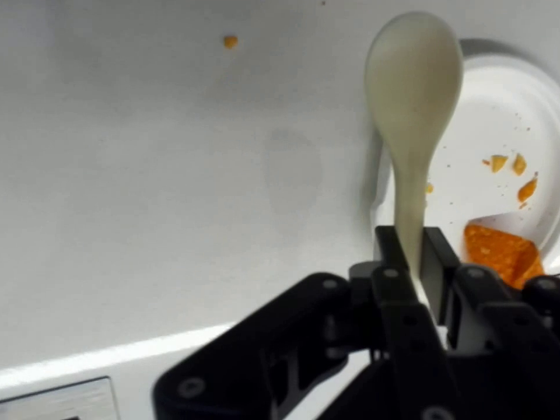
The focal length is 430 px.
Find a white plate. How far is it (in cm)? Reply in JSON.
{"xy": [515, 115], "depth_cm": 25.6}
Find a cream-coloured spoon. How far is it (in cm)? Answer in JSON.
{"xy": [415, 57], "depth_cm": 15.9}
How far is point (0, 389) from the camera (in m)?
0.195
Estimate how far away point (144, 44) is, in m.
0.185
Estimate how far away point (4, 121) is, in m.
0.175
